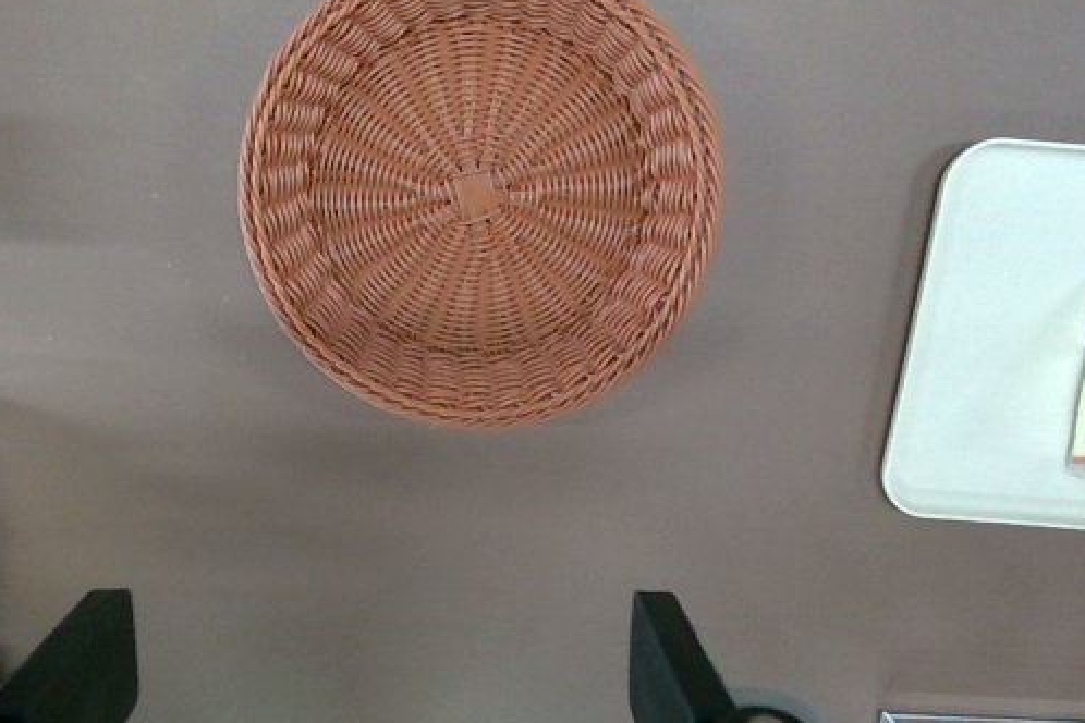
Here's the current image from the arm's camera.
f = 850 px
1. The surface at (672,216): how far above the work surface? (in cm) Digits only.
3.7
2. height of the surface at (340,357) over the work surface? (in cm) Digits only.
4.8
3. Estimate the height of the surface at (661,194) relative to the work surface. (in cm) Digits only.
2.6
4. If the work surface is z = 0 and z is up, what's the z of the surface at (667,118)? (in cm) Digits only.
3.6
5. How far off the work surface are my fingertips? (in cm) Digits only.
42.5
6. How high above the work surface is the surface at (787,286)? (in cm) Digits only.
0.0
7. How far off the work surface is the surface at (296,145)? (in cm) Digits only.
2.5
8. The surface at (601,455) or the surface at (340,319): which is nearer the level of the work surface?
surface at (601,455)
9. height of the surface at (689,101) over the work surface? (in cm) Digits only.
5.5
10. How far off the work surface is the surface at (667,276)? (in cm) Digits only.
4.4
